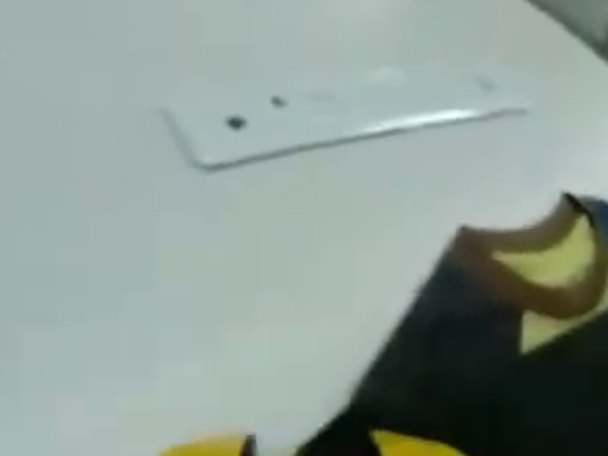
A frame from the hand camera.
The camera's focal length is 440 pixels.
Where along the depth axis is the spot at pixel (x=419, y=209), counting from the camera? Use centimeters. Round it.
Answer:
Estimated at 23 centimeters.
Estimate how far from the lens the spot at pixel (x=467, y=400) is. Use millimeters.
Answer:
156 millimeters or so.
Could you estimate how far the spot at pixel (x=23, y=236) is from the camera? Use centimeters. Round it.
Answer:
Depth: 16 centimeters.
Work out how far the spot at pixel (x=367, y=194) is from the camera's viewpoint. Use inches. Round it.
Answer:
Roughly 9 inches from the viewpoint.
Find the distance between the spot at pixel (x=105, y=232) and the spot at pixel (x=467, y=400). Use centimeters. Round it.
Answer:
~16 centimeters
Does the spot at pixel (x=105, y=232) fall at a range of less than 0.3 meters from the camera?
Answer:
Yes
